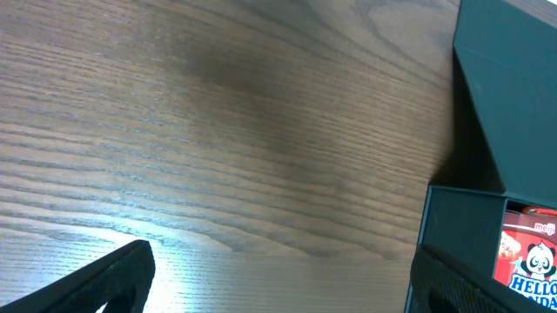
<question>How far sideways must you move the gripper to be aligned with the Hello Panda box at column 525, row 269?</question>
<answer>0.209 m to the right.</answer>
<question>On the wrist camera, does the arm need to shift up or down to be pointed dead at the Hello Panda box?</question>
<answer>Down.</answer>
<question>Still short of the Hello Panda box after the jaws advance 0.2 m straight ahead? Reply YES or NO.</question>
<answer>NO.</answer>
